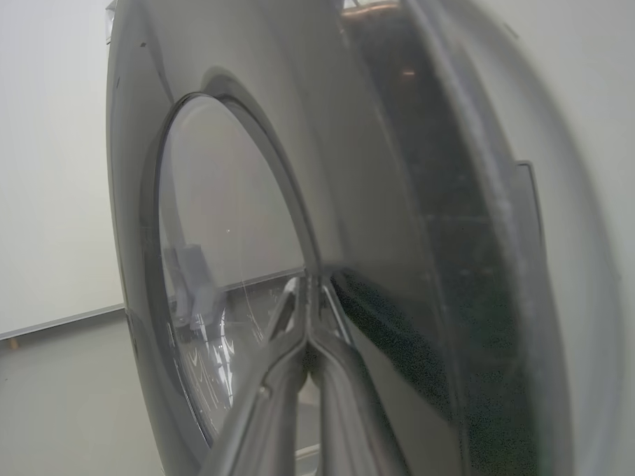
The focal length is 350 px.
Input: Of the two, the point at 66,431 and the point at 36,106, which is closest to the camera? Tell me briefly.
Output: The point at 66,431, by the look of it.
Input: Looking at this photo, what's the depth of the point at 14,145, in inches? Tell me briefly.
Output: Its depth is about 36.0 inches.
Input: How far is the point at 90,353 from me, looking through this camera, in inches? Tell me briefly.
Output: It's about 37.5 inches away.
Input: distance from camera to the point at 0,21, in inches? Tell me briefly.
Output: 33.0 inches.
